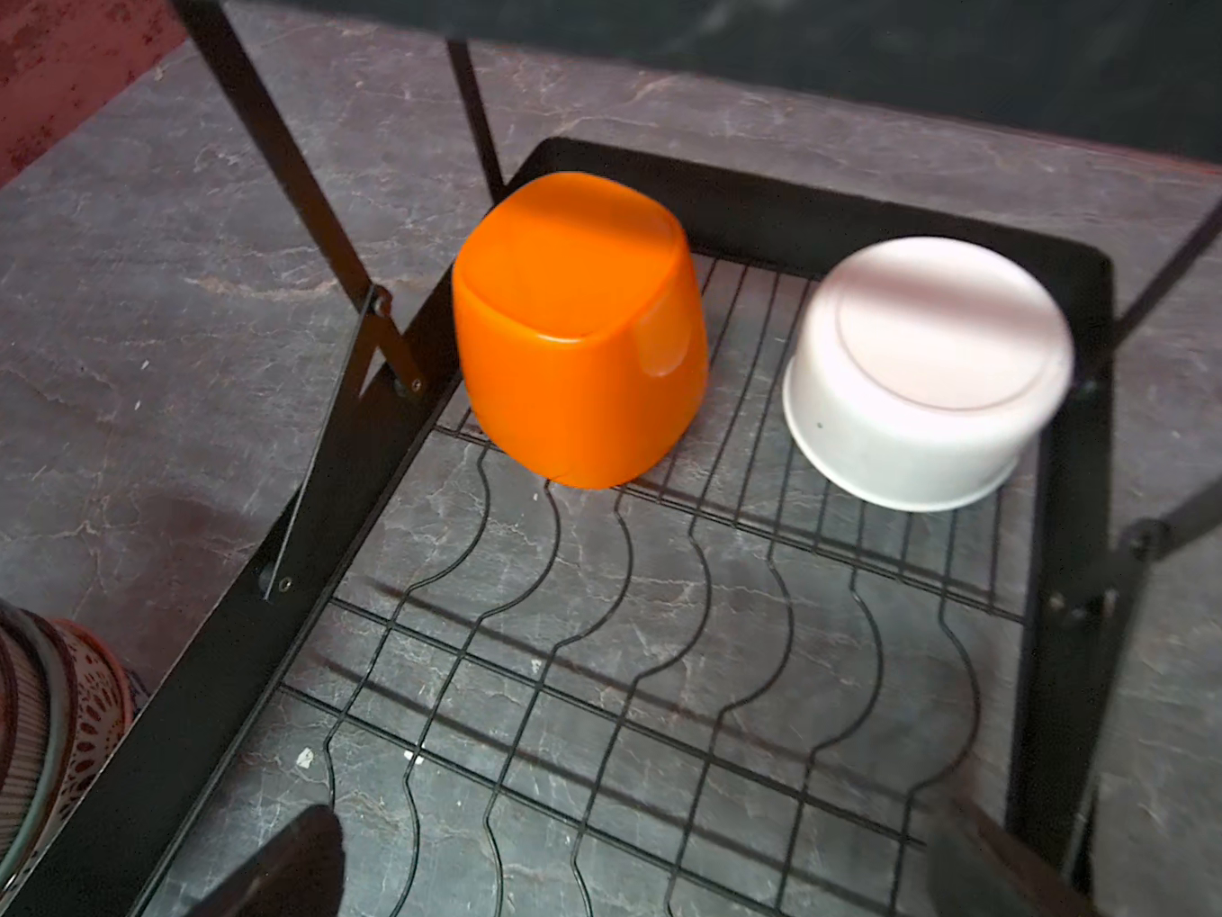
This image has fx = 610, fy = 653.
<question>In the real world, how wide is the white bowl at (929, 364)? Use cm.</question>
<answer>9.7</answer>
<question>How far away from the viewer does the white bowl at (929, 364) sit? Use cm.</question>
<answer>23.3</answer>
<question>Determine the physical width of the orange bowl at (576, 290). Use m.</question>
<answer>0.101</answer>
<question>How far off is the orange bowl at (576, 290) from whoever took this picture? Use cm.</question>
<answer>22.8</answer>
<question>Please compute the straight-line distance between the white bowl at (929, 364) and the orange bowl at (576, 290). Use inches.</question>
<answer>5.4</answer>
